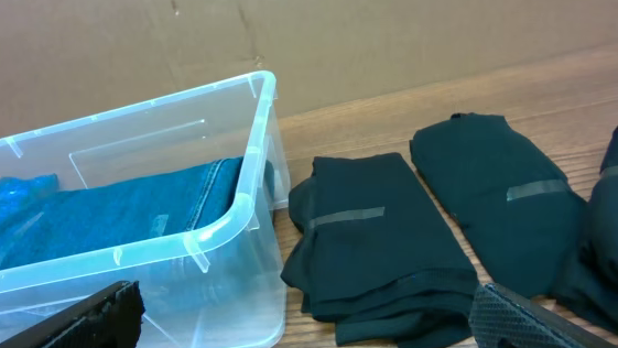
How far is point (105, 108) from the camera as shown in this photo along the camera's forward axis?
0.636 meters

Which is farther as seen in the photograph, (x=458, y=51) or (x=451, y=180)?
(x=458, y=51)

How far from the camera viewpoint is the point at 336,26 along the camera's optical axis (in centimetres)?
56.0

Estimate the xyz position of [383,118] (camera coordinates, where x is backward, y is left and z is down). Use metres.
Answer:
(-0.536, -0.112, -0.083)

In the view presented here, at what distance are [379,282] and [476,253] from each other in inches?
3.76

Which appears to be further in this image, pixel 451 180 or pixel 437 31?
pixel 437 31

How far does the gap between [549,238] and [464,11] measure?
1.323 feet

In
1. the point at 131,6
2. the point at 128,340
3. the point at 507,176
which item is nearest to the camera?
the point at 128,340

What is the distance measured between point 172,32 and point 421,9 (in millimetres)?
393

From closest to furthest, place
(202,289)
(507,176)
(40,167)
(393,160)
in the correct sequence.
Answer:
(202,289) → (507,176) → (393,160) → (40,167)

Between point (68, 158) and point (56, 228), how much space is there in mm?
149

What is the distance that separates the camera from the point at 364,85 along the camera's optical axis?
0.607m

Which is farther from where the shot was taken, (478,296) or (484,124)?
(484,124)

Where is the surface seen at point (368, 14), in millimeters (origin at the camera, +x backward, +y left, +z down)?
(-550, -92, -246)

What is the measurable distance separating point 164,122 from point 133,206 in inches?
5.13

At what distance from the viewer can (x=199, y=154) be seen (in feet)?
1.508

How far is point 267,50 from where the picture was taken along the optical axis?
1.902 feet

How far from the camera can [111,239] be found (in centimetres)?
31.7

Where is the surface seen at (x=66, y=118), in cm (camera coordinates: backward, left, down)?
(-64.8, 44.6, -10.2)

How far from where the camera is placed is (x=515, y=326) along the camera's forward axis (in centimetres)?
7.7

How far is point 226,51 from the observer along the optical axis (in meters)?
0.582

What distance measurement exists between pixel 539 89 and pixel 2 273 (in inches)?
23.79

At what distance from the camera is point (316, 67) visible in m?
0.593
